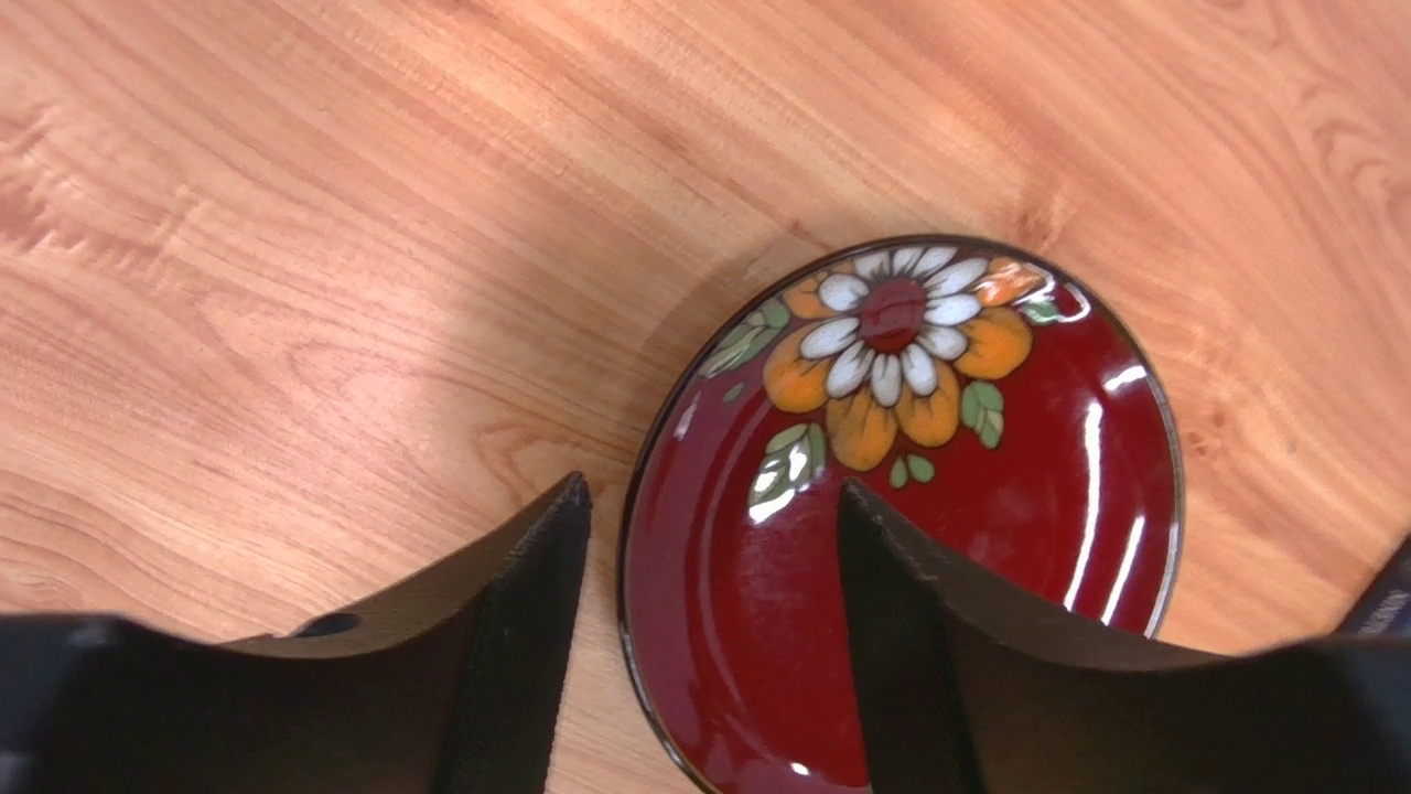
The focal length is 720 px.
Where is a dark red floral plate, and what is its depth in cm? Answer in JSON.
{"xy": [977, 447], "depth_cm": 19.3}
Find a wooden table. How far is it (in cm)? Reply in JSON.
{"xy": [249, 249], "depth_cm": 15.0}
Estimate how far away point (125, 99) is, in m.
0.141
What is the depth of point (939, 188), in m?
0.190
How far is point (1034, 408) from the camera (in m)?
0.193
